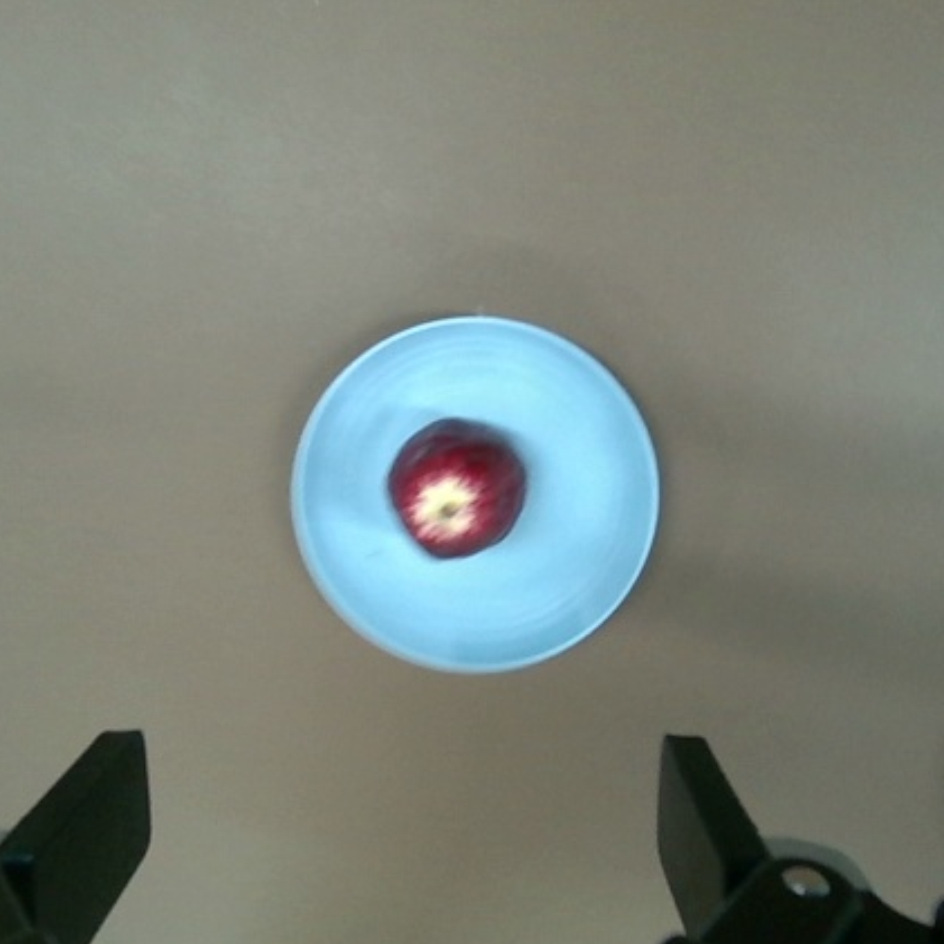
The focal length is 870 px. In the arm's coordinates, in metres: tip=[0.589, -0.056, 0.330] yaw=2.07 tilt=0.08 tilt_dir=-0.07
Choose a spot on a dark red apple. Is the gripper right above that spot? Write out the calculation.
Dark red apple: at (458, 476)
Where the gripper would land: (460, 504)
Error right in the picture ≈ 0.000 m
Error up in the picture ≈ 0.014 m
Picture right, in the arm's axes = (cos(yaw), sin(yaw)) = (cos(2.07), sin(2.07)) = (-0.479, 0.878)
Picture up, in the arm's axes = (-sin(yaw), cos(yaw)) = (-0.878, -0.479)
Move = error right × picture right + error up × picture up = 0.000 × (-0.479, 0.878) + 0.014 × (-0.878, -0.479) = (-0.012, -0.007) m
New position = tip + move = (0.589, -0.056) + (-0.012, -0.007) = (0.577, -0.063) m
Length of the move = √((-0.012)² + (-0.007)²) = 0.014 m
Lined up (within 0.02 m)? 0.014 < 0.02, so yes
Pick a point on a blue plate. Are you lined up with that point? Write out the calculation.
Blue plate: at (503, 606)
Where the gripper would land: (460, 504)
Error right in the picture ≈ 0.020 m
Error up in the picture ≈ -0.076 m
Picture right, in the arm's axes = (cos(yaw), sin(yaw)) = (cos(2.07), sin(2.07)) = (-0.479, 0.878)
Picture up, in the arm's axes = (-sin(yaw), cos(yaw)) = (-0.878, -0.479)
Move = error right × picture right + error up × picture up = 0.020 × (-0.479, 0.878) + (-0.076) × (-0.878, -0.479) = (0.057, 0.054) m
New position = tip + move = (0.589, -0.056) + (0.057, 0.054) = (0.646, -0.002) m
Length of the move = √(0.057² + 0.054²) = 0.079 m
Lined up (within 0.02 m)? 0.079 ≥ 0.02, so no
